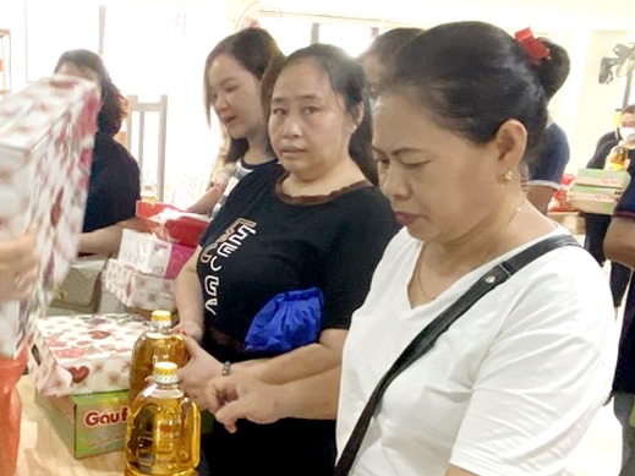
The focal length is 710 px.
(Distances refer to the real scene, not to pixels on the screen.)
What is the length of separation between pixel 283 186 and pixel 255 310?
0.85ft

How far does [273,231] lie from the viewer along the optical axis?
1.37 metres

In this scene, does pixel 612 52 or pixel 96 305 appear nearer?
pixel 96 305

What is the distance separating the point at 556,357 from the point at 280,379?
0.53m

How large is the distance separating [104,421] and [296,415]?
0.33 m

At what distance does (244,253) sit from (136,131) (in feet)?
23.0

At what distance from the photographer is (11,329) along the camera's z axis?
69 centimetres

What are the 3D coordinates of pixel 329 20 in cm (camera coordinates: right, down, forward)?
(3, -288, 997)

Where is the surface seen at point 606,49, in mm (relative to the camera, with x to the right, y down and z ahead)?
(3779, -2556, 11159)

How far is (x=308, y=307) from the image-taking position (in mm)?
1296

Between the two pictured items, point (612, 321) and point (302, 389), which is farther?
point (302, 389)

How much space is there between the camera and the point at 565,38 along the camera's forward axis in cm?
1138

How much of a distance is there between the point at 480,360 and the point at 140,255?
3.24 feet

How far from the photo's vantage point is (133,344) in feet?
3.91

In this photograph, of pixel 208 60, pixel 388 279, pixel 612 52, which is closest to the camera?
pixel 388 279

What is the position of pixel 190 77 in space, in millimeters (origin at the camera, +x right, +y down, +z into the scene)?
(-1722, -2050, 9206)

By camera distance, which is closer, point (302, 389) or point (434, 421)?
point (434, 421)

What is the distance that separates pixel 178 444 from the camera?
3.03 ft

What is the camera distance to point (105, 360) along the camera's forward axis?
1.13 metres

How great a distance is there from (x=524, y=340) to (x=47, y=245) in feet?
1.78

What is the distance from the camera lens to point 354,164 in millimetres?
1453

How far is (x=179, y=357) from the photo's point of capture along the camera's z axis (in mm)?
1190

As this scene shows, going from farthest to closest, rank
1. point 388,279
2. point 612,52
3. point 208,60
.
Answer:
point 612,52 → point 208,60 → point 388,279
